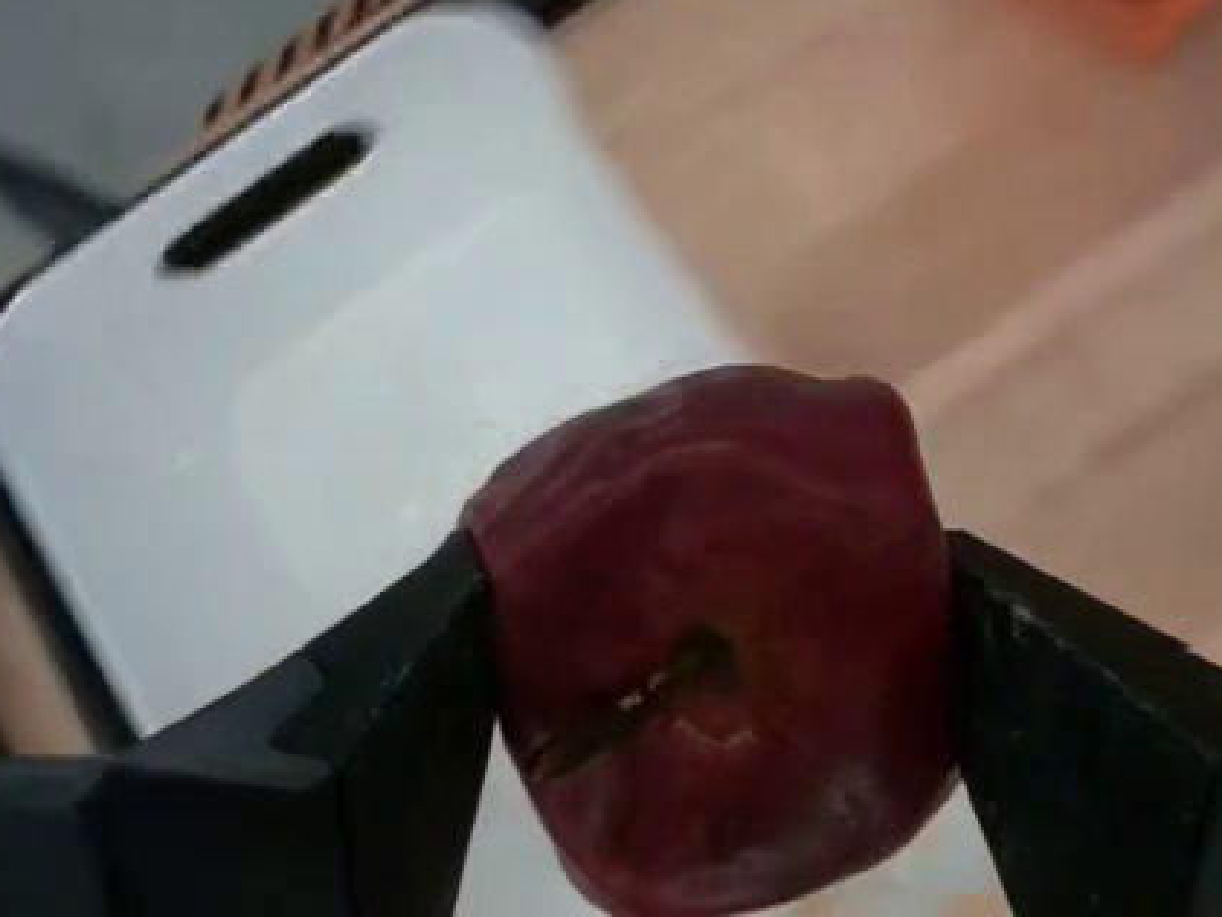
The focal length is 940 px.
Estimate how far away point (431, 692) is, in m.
0.076
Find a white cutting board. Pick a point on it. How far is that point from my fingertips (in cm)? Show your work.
Where the fingertips would meet: pixel (708, 568), depth ≈ 11.0 cm
White cutting board: pixel (265, 425), depth ≈ 26.8 cm
Ahead = object depth - fingertip depth = 26.8 - 11.0 = 15.8 cm
Right of the fingertips ≈ -11.2 cm
Down from the fingertips ≈ -1.3 cm
Straight-line distance = √(ahead² + right² + down²) = √(15.8² + (-11.2)² + (-1.3)²) = 19.4 cm
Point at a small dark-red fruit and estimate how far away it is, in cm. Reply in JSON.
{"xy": [715, 634], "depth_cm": 9.6}
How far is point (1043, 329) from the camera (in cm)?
25.3
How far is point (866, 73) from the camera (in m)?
0.270
